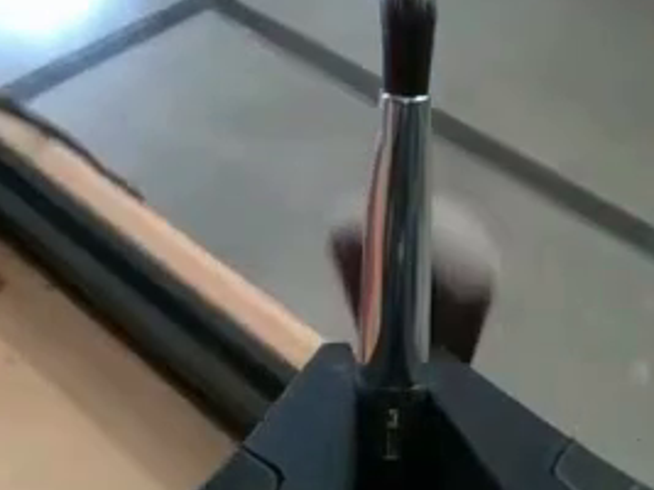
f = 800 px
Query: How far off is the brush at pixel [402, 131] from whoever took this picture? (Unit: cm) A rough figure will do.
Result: About 10 cm
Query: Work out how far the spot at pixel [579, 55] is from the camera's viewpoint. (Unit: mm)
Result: About 1850 mm
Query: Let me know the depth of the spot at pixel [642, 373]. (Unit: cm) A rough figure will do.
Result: About 127 cm
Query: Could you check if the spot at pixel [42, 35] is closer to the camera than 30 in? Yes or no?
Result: No
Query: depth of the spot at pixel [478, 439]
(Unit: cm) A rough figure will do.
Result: About 8 cm
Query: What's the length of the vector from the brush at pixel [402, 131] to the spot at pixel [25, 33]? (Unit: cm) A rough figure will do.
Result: About 190 cm
